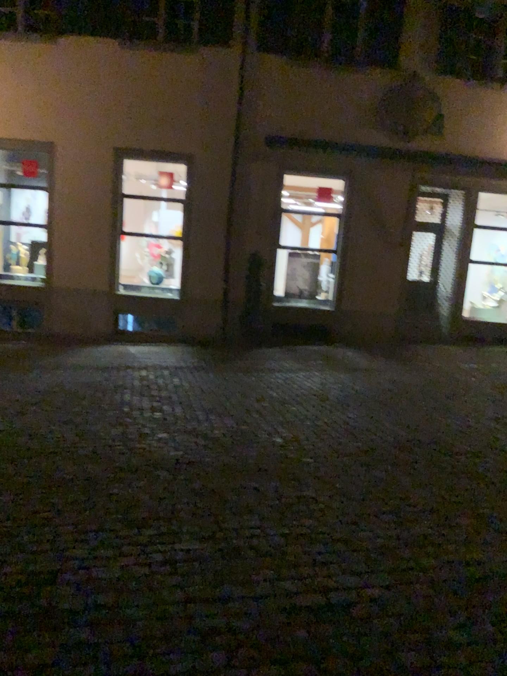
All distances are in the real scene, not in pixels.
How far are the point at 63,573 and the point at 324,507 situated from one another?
177 cm

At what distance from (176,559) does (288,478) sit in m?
1.53

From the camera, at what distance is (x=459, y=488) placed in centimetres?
431

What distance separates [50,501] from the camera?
152 inches

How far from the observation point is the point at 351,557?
125 inches

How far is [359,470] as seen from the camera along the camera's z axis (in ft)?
15.3

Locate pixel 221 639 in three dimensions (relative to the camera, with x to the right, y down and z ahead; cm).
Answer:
(-13, 133, 244)

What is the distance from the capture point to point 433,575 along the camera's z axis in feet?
9.83

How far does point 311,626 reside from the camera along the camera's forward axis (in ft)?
8.39

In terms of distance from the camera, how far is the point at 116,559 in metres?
3.08

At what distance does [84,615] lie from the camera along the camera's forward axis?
2.58 m

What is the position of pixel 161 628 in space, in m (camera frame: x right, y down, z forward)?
(-0.40, 1.31, 2.49)

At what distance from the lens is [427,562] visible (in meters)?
3.14

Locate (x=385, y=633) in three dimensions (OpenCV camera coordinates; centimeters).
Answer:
(59, 134, 250)
